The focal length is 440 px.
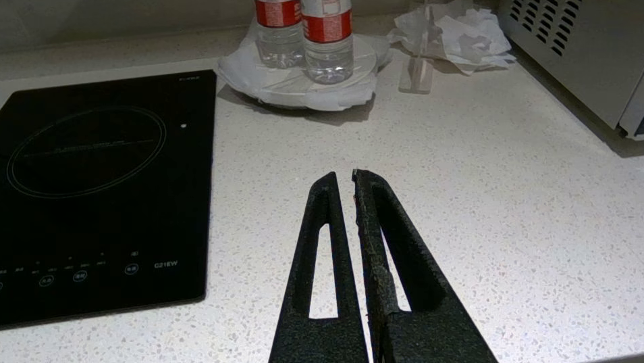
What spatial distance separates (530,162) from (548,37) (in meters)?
0.207

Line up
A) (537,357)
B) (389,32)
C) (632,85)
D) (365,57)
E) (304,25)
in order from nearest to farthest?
1. (537,357)
2. (632,85)
3. (304,25)
4. (365,57)
5. (389,32)

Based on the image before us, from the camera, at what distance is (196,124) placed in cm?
57.2

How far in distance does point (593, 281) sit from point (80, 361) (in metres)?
0.433

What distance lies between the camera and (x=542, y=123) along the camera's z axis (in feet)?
1.832

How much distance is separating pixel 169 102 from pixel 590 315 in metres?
0.556

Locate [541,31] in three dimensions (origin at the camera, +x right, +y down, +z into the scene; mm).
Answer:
(301, -206, 609)

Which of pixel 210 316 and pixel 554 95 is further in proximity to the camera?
pixel 554 95

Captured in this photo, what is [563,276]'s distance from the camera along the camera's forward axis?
1.251 ft

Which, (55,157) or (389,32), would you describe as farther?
(389,32)

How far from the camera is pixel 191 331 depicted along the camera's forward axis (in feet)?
1.148

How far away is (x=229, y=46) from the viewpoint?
0.715 m

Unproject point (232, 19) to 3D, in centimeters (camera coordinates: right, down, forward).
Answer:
(-14.5, -25.9, 70.7)

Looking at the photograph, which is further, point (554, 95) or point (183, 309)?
point (554, 95)

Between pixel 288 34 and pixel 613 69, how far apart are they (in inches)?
15.56

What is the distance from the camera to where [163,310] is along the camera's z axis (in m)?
0.365

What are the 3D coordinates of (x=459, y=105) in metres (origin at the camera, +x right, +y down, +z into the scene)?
(0.184, -0.102, 0.593)

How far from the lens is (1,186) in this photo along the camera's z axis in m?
0.488

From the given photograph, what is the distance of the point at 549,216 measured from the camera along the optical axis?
43.7 cm

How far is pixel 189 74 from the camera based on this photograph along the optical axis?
0.674 meters

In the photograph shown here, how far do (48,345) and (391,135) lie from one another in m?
0.415

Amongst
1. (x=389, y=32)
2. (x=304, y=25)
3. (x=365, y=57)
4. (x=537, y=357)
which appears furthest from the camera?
(x=389, y=32)

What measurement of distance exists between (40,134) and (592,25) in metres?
0.699
